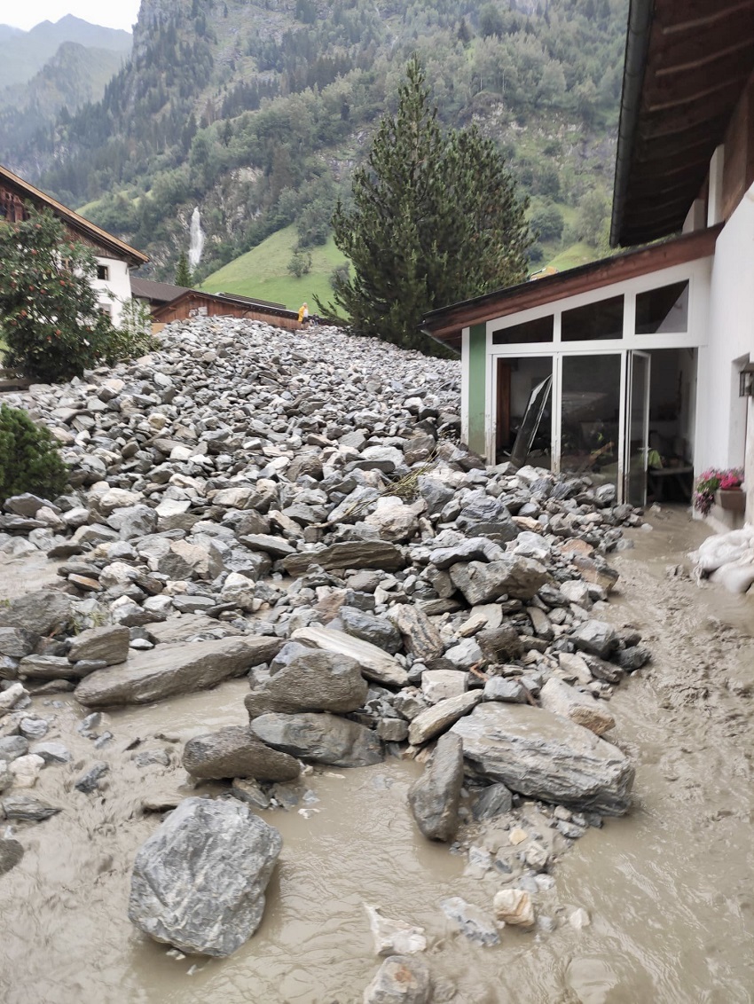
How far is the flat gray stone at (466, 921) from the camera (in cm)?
296.3
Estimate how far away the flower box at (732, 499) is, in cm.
764.8
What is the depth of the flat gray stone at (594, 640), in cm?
539.8
